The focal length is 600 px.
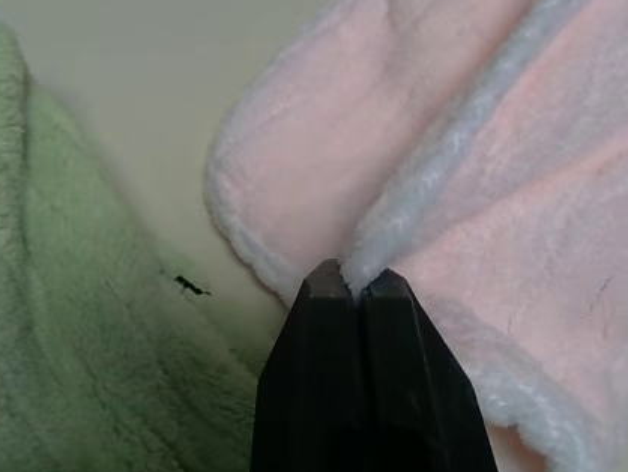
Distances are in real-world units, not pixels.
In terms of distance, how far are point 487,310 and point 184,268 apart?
0.084 m

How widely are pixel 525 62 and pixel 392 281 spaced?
109mm

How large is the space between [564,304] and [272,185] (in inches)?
3.61

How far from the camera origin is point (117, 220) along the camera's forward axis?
130 mm

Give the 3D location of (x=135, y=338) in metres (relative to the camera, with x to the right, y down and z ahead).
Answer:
(-0.037, 0.021, 0.124)

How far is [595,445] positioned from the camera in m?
0.150

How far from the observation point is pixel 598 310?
6.78 inches

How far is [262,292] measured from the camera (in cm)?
17.1

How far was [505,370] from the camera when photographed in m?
0.150

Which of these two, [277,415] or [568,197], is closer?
[277,415]

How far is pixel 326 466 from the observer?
0.293 feet

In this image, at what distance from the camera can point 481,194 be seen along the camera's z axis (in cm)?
17.6

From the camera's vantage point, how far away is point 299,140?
19.3cm

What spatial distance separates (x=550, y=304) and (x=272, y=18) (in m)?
0.128

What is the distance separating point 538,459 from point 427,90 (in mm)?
118

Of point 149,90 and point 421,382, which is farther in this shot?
point 149,90

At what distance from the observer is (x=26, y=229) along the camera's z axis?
12.4 cm

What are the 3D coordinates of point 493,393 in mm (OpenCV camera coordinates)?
(43, 38, 147)

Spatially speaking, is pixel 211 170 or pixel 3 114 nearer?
pixel 3 114

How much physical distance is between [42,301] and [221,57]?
10.8 centimetres

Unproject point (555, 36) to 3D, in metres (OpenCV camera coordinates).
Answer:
(0.083, -0.069, 0.204)
